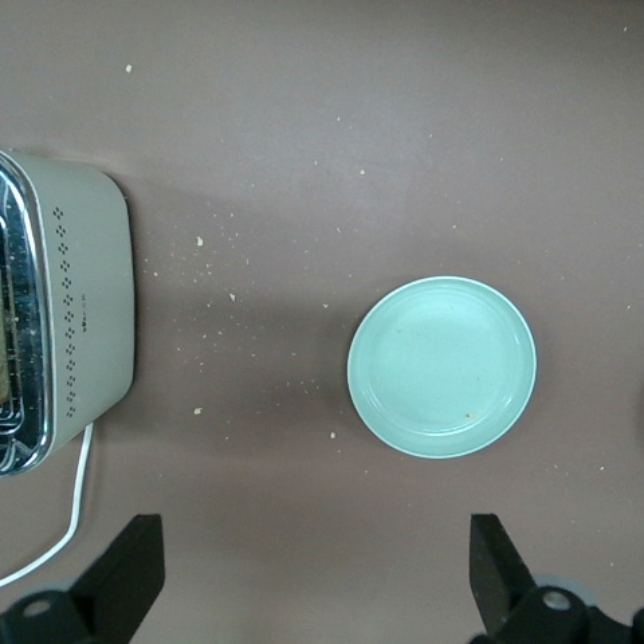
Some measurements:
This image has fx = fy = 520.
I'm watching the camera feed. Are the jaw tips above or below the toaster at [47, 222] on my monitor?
Below
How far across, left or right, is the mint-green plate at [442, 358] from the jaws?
Right 107 mm
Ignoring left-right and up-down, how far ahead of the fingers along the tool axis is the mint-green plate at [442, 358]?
Approximately 401 mm
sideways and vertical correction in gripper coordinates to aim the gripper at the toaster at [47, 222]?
Left 211 mm and up 120 mm
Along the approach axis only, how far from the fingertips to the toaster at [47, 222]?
Approximately 222 mm
